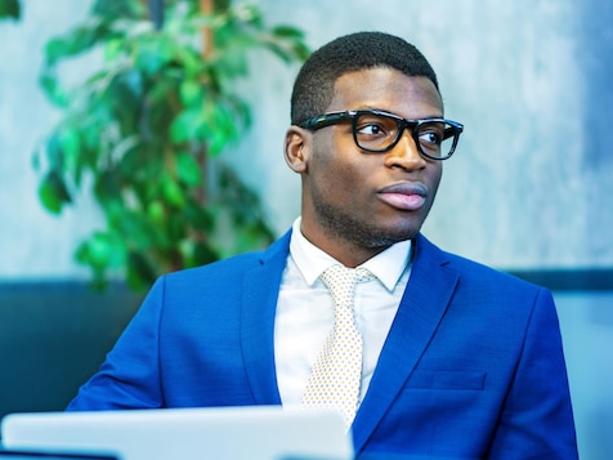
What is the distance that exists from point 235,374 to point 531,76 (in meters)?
1.38

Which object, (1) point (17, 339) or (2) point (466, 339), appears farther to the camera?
(1) point (17, 339)

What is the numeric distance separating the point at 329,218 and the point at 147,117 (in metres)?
1.46

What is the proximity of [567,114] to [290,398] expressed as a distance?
131 centimetres

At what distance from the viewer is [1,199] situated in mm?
3051

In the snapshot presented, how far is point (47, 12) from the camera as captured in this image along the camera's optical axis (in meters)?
3.06

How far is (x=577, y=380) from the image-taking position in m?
2.35

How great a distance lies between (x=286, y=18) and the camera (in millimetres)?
2832

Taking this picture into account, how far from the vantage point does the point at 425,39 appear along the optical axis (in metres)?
2.59

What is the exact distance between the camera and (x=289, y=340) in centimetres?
149

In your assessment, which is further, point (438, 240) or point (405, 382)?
point (438, 240)

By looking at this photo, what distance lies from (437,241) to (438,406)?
1237 mm

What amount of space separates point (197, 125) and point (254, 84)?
1.47ft

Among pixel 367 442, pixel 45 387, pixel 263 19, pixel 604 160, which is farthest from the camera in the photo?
pixel 263 19

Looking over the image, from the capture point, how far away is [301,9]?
2806mm

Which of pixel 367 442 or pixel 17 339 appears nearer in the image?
pixel 367 442

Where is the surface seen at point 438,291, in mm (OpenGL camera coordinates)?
(201, -94, -1463)

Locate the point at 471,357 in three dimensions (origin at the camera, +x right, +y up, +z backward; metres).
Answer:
(0.24, -0.19, -1.41)

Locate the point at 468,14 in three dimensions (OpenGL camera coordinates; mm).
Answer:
(430, 572, -2556)

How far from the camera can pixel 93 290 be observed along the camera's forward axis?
2806 mm

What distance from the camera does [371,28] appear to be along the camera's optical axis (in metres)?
2.66

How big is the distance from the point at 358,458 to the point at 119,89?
63.0 inches

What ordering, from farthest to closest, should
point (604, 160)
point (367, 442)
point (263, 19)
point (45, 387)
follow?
point (263, 19), point (604, 160), point (45, 387), point (367, 442)
